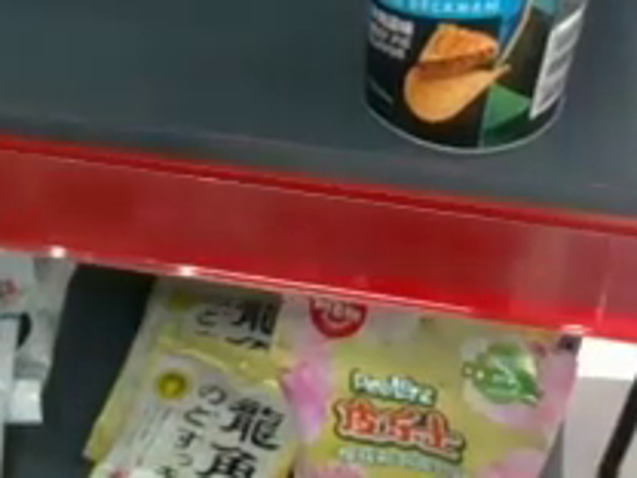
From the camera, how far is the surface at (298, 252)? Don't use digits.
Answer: Three hundred twenty-two millimetres
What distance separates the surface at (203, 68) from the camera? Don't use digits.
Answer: Three hundred forty-four millimetres
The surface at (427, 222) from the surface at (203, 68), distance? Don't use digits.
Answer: Ninety-six millimetres
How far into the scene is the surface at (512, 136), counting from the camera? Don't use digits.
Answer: Three hundred thirteen millimetres
